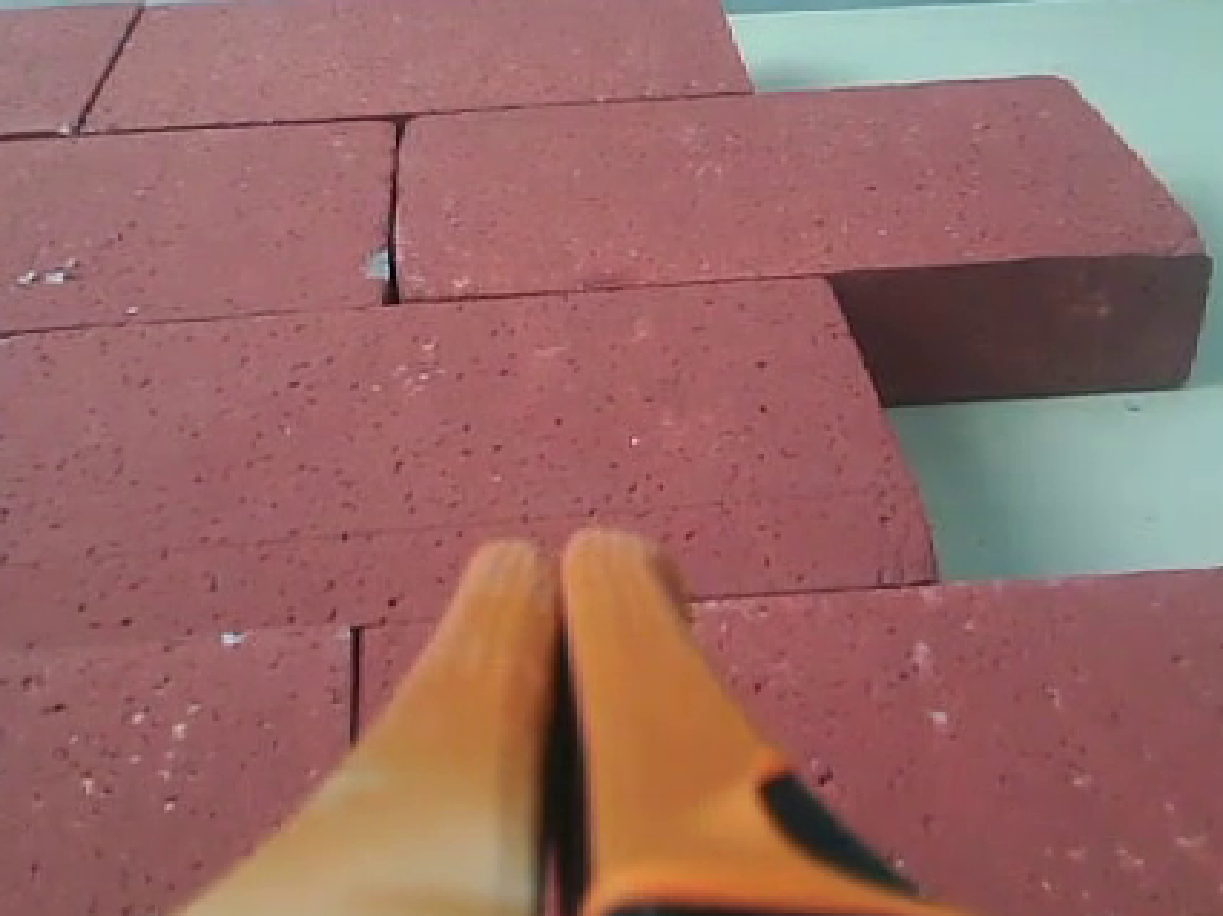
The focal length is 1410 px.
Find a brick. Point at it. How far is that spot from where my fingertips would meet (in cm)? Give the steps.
Where the fingertips would meet: at (567, 641), depth ~ 12.0 cm
Brick: at (1009, 254), depth ~ 40.6 cm
Forward = object depth - fingertip depth = 40.6 - 12.0 = 28.6 cm
Right of the fingertips ~ 12.5 cm
Down from the fingertips ~ -3.5 cm
Total distance = sqrt(forward**2 + right**2 + down**2) = sqrt(28.6**2 + 12.5**2 + (-3.5)**2) = 31.4 cm
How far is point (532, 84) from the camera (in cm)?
51.0
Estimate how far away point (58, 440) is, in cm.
35.0
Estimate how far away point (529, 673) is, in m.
0.09
